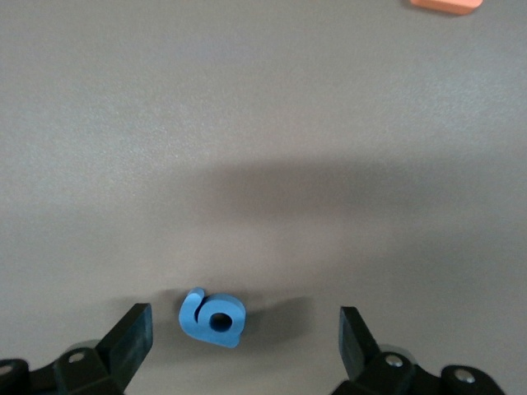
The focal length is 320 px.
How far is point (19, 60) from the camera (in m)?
0.149
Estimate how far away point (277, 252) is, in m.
0.164
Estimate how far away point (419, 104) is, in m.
0.160
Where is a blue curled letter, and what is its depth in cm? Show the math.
Location: (212, 318)
Opposite edges: (180, 308), (244, 325)
Size in pixels = √((244 − 180)² + (325 − 308)²) = 66 px
Physical size ≈ 3.3 cm
Distance = focal length × physical size / size in pixels = 320 × 3.3 / 66 = 16.0 cm
